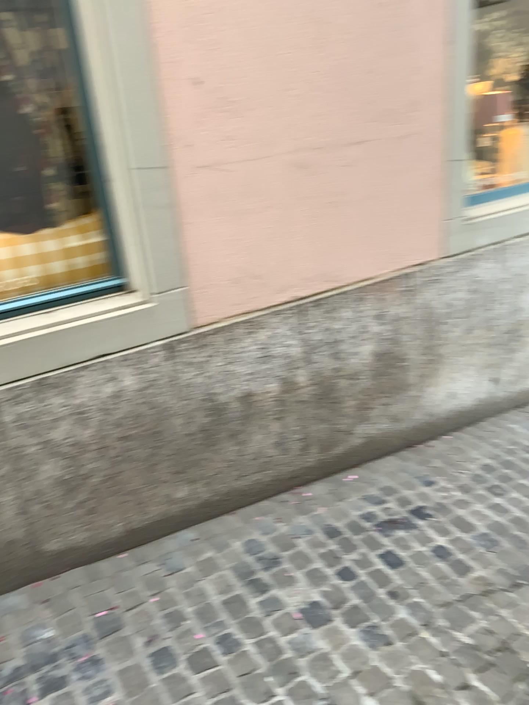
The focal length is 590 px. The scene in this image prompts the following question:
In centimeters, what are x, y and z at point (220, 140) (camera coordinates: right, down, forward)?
(-15, -72, 207)

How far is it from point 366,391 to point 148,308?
3.76 feet

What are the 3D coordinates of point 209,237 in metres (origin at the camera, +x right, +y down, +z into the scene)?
(-0.20, -0.40, 2.16)

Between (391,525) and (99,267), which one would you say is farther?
(391,525)

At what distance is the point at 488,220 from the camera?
113 inches

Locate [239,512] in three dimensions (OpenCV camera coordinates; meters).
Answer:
(-0.10, 0.72, 2.53)

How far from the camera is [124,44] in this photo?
1854mm

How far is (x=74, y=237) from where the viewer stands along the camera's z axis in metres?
2.15

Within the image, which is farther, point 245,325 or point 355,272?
point 355,272

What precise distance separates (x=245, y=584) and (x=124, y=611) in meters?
0.43

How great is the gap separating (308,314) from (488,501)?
1163 millimetres

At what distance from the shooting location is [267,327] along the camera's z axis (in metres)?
2.38

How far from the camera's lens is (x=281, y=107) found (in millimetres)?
2146

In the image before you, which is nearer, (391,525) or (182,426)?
(182,426)

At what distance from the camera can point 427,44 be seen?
2398 mm

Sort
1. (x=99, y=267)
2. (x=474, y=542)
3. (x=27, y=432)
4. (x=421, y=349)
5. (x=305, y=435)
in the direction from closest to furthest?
(x=27, y=432) < (x=99, y=267) < (x=474, y=542) < (x=305, y=435) < (x=421, y=349)

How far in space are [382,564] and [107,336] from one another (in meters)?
1.33

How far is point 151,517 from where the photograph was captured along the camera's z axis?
234cm

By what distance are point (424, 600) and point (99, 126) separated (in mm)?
2044

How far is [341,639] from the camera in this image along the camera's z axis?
1.91m

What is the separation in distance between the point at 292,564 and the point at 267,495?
1.41 feet

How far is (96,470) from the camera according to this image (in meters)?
2.17

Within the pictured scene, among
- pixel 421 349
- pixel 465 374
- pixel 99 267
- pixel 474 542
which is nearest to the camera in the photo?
pixel 99 267
